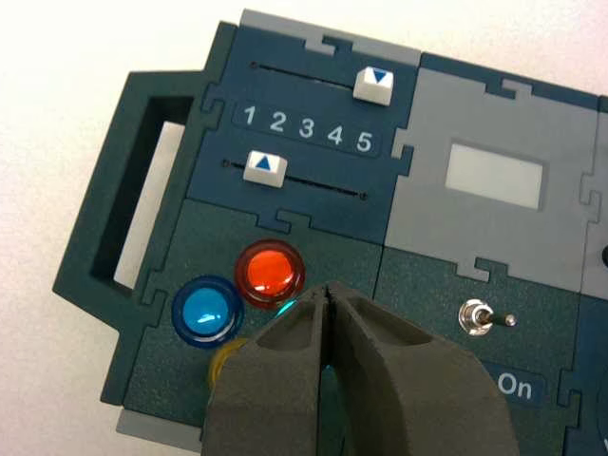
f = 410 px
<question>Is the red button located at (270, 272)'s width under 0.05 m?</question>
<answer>Yes</answer>
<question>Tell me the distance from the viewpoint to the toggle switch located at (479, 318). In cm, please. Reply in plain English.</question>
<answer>The camera is separated from the toggle switch located at (479, 318) by 19.1 cm.</answer>
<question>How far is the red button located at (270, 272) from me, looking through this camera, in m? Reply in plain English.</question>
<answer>Seen from the camera, the red button located at (270, 272) lies at a depth of 0.188 m.</answer>
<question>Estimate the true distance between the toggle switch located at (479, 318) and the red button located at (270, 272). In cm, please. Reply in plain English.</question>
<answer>The toggle switch located at (479, 318) and the red button located at (270, 272) are 9.9 cm apart.</answer>
